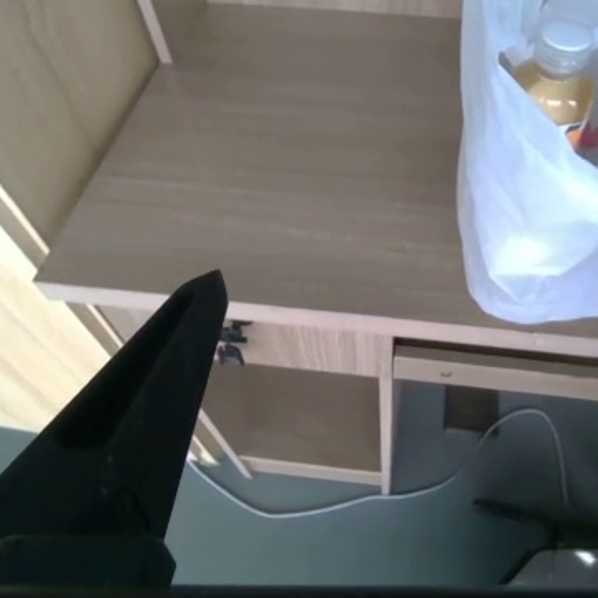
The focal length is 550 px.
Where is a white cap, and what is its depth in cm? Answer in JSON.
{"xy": [565, 42], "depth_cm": 36.6}
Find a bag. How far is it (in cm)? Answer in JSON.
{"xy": [550, 201], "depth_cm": 30.6}
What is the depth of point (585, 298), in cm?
41.4
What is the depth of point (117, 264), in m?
0.471
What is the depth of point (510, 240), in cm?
33.4
